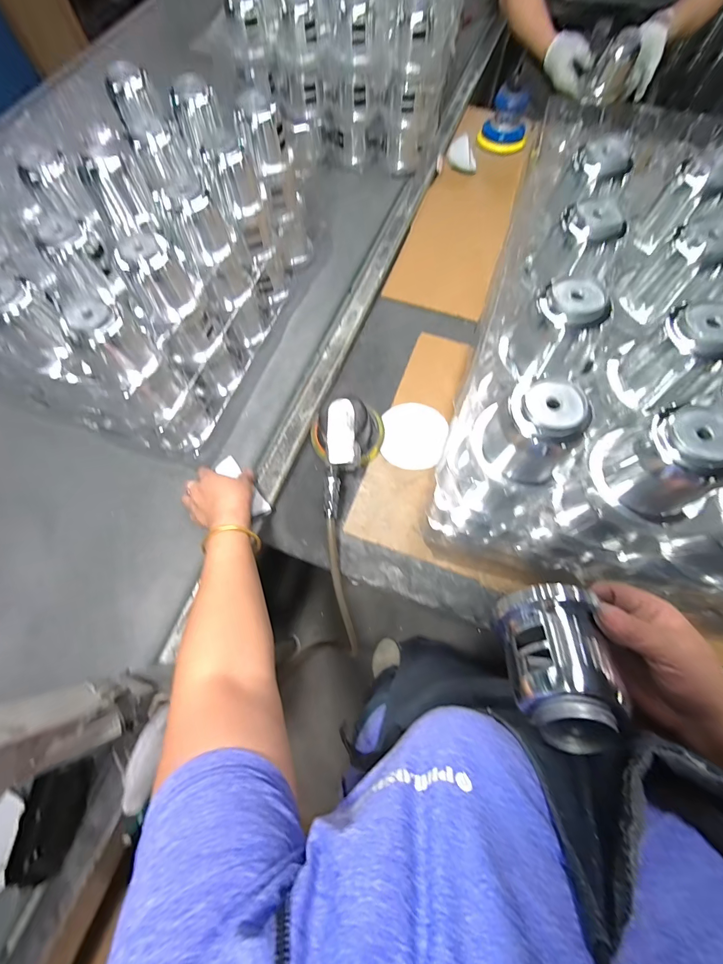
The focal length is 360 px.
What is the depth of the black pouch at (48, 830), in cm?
41.0
